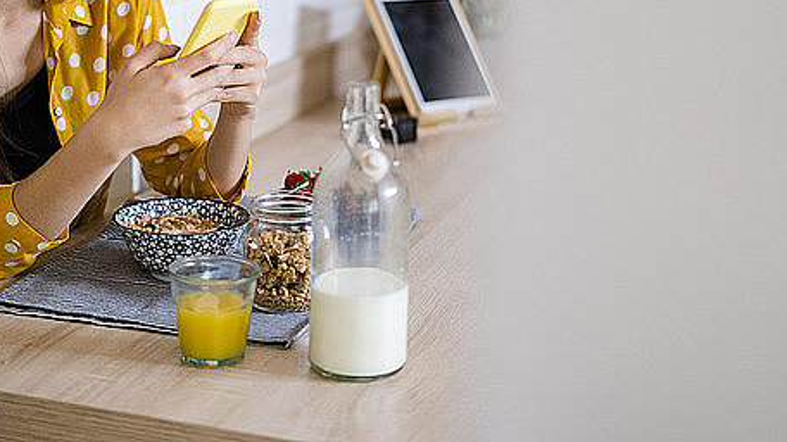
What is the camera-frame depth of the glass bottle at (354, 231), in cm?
80.4
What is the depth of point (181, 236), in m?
0.99
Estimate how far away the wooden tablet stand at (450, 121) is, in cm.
179.7
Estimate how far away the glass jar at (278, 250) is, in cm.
93.3
